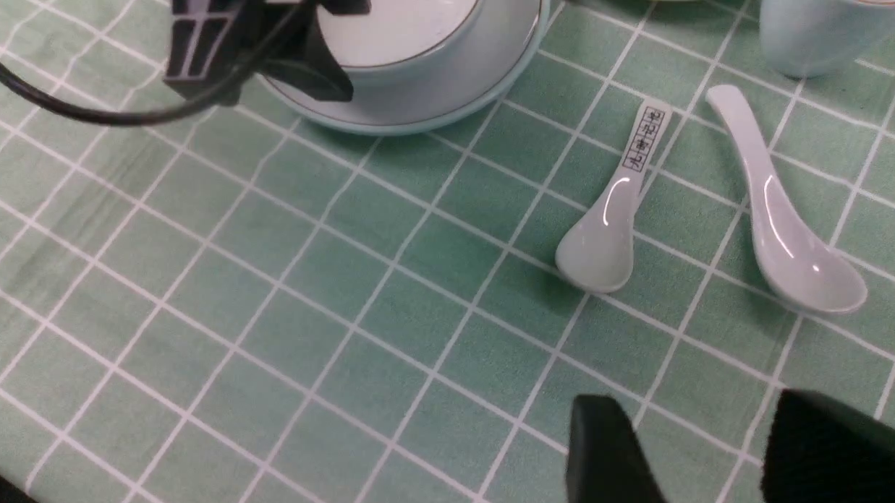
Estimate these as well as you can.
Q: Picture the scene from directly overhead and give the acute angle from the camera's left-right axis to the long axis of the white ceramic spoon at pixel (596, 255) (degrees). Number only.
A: 65
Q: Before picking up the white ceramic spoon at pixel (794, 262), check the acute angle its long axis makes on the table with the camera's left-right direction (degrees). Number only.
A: 74
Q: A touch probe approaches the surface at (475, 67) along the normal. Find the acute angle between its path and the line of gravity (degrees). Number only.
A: 28
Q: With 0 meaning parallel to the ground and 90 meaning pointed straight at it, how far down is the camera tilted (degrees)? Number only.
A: 68
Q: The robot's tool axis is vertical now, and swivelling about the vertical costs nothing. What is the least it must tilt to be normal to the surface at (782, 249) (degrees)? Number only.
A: 16
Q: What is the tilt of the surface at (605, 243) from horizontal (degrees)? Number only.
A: 22
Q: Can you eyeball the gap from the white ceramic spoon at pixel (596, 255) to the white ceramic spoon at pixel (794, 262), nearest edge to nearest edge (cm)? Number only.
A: 2
